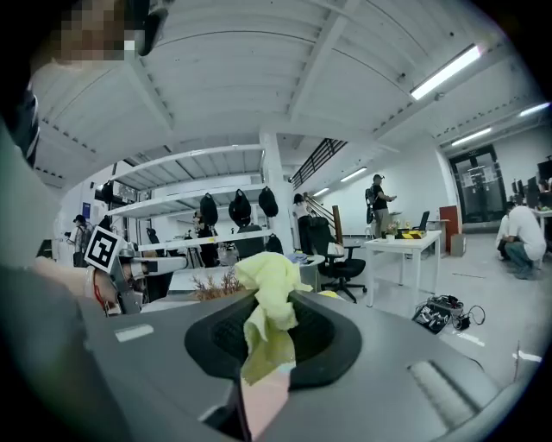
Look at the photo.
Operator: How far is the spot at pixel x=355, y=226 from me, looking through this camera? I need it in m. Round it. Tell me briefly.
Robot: Close to 4.4 m.
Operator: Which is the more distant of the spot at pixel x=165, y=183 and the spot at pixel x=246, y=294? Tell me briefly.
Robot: Farther: the spot at pixel x=165, y=183
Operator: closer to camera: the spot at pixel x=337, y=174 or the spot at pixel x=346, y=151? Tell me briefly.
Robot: The spot at pixel x=346, y=151, I think.
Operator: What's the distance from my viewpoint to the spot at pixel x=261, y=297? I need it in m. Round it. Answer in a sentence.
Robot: It's roughly 0.1 m from the lens.
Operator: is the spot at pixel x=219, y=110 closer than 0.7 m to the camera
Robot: nope
